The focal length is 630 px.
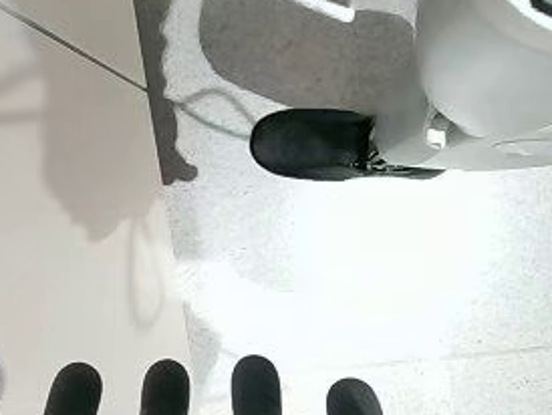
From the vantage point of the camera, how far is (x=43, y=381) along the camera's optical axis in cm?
23.9

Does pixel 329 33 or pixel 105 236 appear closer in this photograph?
pixel 105 236

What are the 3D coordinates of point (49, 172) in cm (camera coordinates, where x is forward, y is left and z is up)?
(28.3, 10.5, 1.6)

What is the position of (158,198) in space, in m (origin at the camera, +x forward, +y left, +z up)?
(0.526, 0.100, 0.007)

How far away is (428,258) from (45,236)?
437 millimetres

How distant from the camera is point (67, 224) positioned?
295mm

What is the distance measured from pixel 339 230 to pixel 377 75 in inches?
5.73

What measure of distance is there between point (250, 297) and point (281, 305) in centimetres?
3.1

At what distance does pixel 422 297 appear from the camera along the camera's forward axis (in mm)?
628

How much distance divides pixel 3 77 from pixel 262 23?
0.386 m

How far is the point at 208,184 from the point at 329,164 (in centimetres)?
11.3

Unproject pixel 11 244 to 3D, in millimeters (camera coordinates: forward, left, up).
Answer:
(230, 101, -14)

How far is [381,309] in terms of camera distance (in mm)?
626

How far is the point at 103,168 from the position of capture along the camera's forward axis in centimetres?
37.7

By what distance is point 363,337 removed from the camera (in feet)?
2.052

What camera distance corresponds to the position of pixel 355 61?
612mm

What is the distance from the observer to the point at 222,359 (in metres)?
0.612

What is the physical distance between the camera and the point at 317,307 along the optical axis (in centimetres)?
62.0

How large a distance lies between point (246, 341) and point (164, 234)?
5.77 inches
